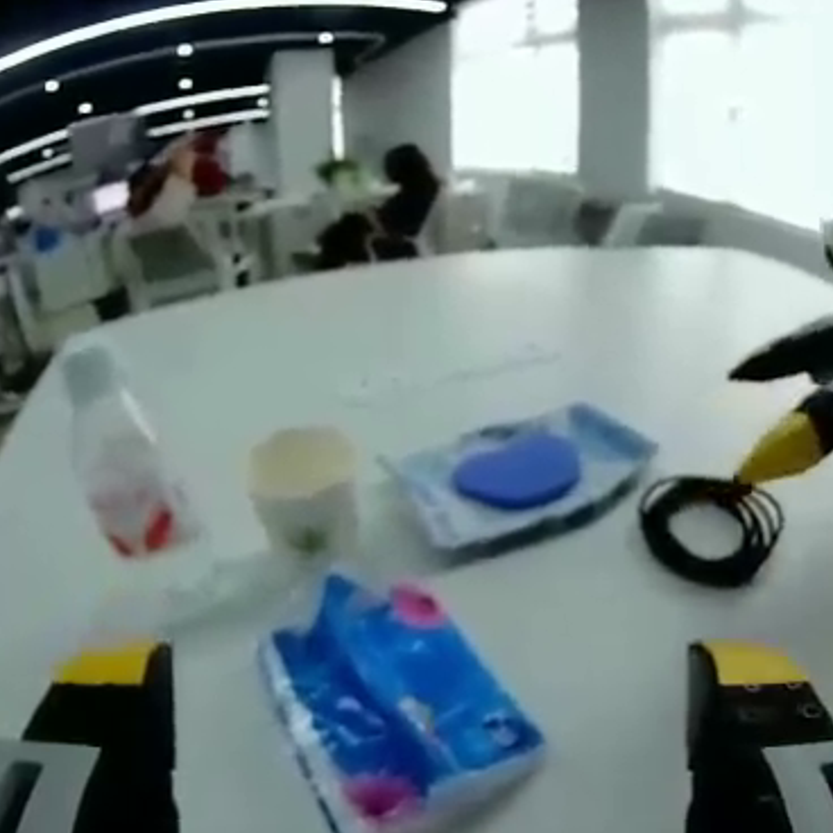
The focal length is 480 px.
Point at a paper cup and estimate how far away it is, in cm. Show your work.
Position in the image: (304, 467)
Endpoints: (300, 429), (305, 558)
Apparent size = √((305 − 300)² + (558 − 429)²) = 129 px
Actual size ≈ 7.8 cm
Distance = focal length × actual size / apparent size = 480 × 7.8 / 129 = 29.0 cm
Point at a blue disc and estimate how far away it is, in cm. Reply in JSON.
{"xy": [530, 469], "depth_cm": 36.7}
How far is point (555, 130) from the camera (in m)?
2.873
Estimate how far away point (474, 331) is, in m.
0.653
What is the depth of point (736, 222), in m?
1.960
